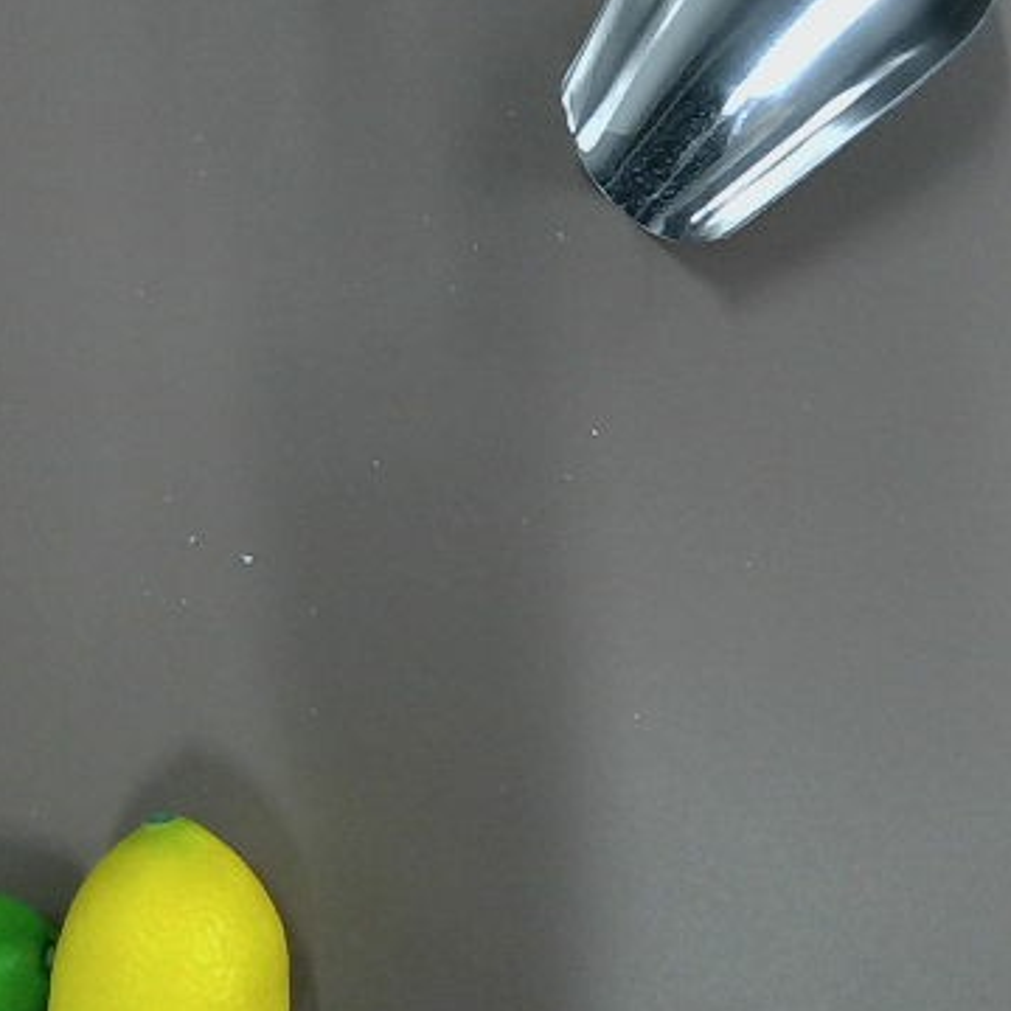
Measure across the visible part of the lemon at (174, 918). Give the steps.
True size ≈ 5.8 cm
Edge pixels: (68, 918), (279, 918)
Size in the image = 279 − 68 = 211 px
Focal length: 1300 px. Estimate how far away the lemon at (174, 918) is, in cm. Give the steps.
Depth = focal length × true size ÷ size in the image = 1300 × 5.8 ÷ 211 = 35.7 cm
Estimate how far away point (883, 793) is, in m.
0.388
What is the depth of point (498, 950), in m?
0.398
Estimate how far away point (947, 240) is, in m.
0.401
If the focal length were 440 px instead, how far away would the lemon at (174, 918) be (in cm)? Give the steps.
Depth = focal length × true size ÷ size in the image = 440 × 5.8 ÷ 211 = 12.1 cm
